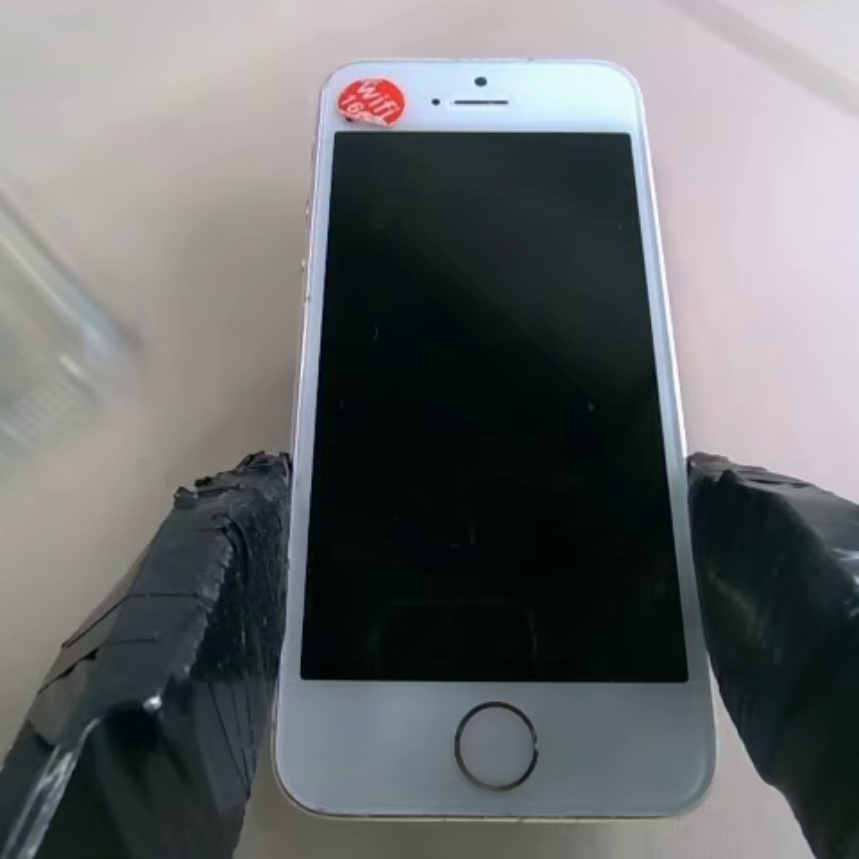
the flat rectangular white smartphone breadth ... 53 millimeters
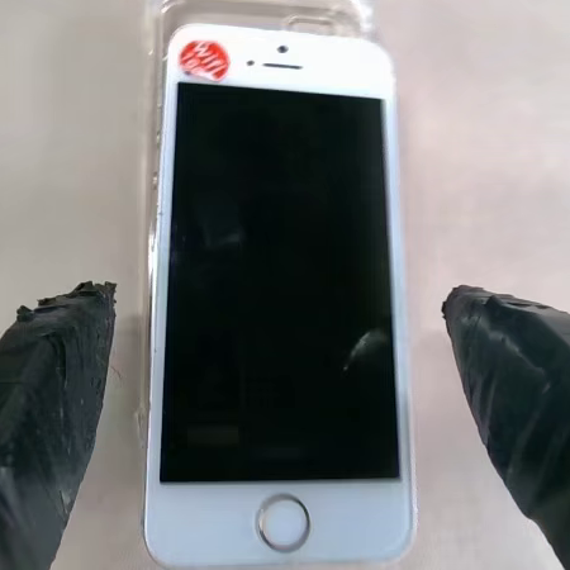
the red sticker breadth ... 12 millimeters
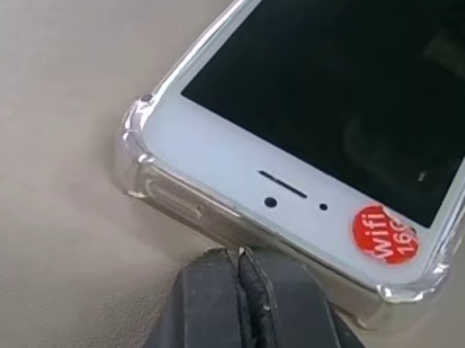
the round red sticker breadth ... 11 millimeters
